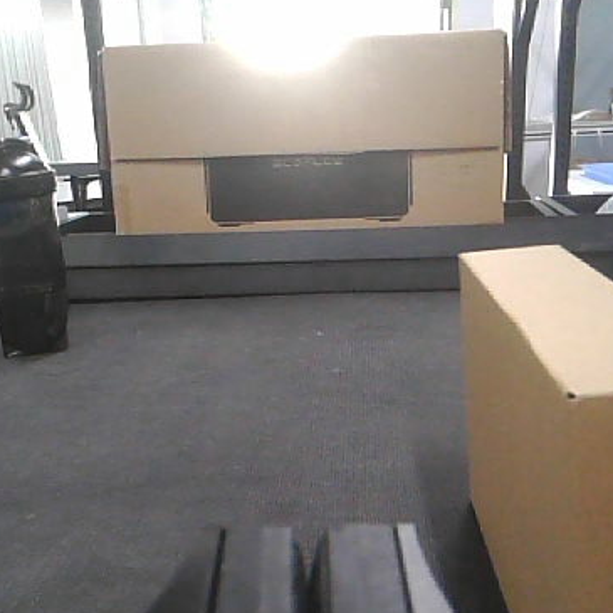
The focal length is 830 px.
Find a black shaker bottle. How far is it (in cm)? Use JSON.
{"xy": [14, 244], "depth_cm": 76.4}
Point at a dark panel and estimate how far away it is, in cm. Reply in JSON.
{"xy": [309, 188], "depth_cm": 98.0}
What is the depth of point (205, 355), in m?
0.78
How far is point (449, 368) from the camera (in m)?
0.72
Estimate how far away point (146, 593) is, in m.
0.41
